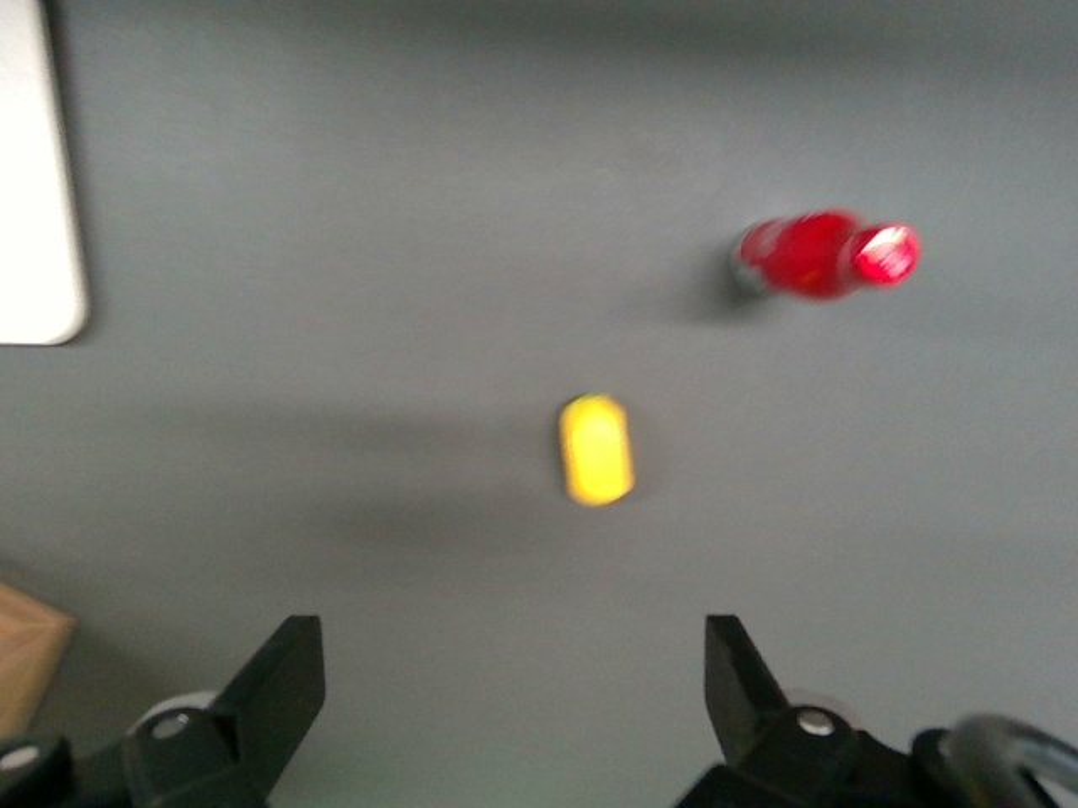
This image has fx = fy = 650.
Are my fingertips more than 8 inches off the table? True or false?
True.
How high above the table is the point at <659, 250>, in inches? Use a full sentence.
Measured up from the table, the point at <659, 250> is at 0.0 inches.
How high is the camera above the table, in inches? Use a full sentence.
The camera is 19.0 inches above the table.
